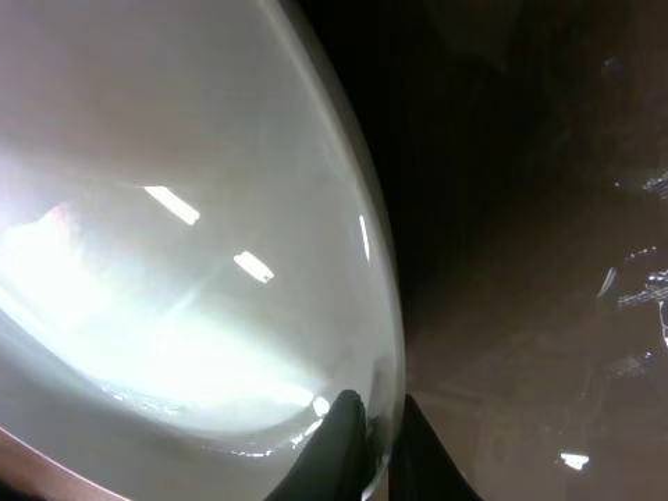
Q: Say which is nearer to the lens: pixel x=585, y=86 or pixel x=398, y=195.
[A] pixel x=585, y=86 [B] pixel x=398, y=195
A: A
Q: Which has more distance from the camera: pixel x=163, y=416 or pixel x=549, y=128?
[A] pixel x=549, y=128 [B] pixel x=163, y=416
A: B
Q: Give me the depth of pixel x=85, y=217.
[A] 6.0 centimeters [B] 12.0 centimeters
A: B
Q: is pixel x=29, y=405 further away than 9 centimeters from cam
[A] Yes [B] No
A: A
